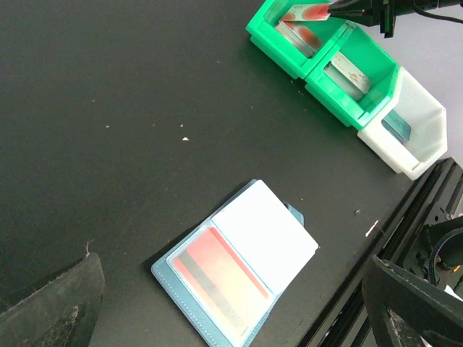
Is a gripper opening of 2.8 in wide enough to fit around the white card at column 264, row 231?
no
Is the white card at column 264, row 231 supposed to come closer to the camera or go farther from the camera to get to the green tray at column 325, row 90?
farther
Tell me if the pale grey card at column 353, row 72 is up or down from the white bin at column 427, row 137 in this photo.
up
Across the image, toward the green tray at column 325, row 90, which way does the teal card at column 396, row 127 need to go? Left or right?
left
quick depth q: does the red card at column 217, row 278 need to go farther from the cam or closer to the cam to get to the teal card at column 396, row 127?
farther
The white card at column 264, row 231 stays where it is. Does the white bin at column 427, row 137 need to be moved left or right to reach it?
left
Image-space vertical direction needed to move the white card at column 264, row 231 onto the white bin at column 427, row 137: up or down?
up
